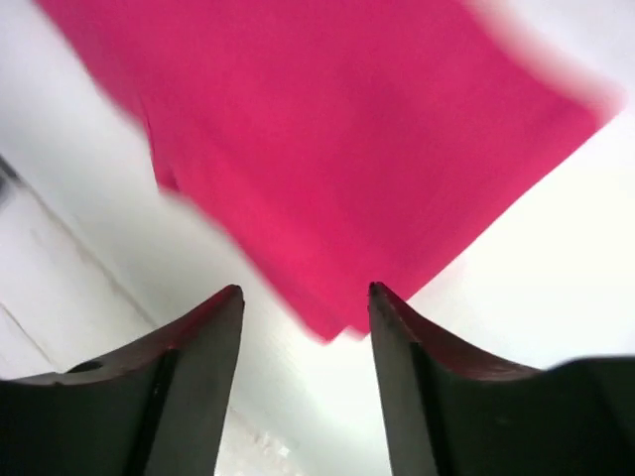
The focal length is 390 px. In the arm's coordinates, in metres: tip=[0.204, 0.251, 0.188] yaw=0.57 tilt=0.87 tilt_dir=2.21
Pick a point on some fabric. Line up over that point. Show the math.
Fabric: pixel (348, 129)
Where the gripper would land: (333, 263)
Error right in the picture ~ 0.015 m
Error up in the picture ~ 0.108 m
Picture right, in the arm's axes = (cos(yaw), sin(yaw)) = (cos(0.57), sin(0.57)) = (0.842, 0.540)
Picture up, in the arm's axes = (-sin(yaw), cos(yaw)) = (-0.540, 0.842)
Move = error right * picture right + error up * picture up = 0.015 * (0.842, 0.540) + 0.108 * (-0.540, 0.842) = (-0.046, 0.099) m
Goal = tip + move = (0.204, 0.251) + (-0.046, 0.099) = (0.158, 0.350) m
Distance to move = sqrt((-0.046)**2 + 0.099**2) = 0.109 m
Already lined up (within 0.02 m)? 0.109 >= 0.02, so no
